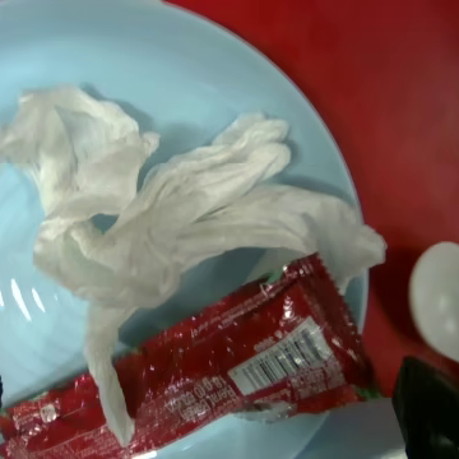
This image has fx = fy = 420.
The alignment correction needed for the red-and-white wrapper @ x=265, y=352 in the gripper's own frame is 23 mm right and 21 mm down.
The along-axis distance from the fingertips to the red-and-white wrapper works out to 31 mm.
